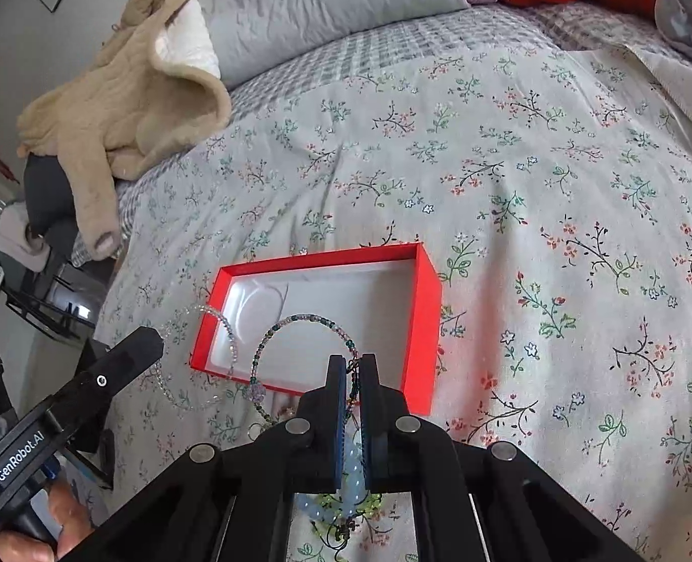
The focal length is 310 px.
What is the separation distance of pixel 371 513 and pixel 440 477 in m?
0.149

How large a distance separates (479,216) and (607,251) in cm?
10.9

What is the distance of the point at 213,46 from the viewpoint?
1.797ft

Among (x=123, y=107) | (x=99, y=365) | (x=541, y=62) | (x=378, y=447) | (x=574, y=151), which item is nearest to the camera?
(x=378, y=447)

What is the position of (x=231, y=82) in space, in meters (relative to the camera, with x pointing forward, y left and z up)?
(0.645, 0.299, 0.515)

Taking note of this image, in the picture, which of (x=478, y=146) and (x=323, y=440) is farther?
(x=478, y=146)

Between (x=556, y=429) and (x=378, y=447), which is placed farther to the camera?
(x=556, y=429)

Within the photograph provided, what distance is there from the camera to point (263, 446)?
69 mm

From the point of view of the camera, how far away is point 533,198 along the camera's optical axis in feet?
0.693

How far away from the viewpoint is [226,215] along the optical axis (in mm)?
424

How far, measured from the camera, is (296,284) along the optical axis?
0.776 feet

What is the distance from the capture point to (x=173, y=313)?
0.362 meters

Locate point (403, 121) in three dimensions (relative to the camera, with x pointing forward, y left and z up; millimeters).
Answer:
(343, -70, 197)

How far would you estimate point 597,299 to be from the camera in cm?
15.8

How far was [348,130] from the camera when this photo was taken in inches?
14.79

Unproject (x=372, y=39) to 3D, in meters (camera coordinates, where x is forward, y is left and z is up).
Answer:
(0.475, -0.050, 0.478)

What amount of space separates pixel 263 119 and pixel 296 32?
30.5 cm

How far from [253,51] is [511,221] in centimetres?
69.6

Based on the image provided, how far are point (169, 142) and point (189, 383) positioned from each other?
1.762ft

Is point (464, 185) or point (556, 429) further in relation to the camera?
point (464, 185)

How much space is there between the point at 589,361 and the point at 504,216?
0.127 meters

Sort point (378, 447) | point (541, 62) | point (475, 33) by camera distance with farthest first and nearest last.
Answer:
point (475, 33) > point (541, 62) > point (378, 447)

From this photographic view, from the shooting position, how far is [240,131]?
0.449 metres
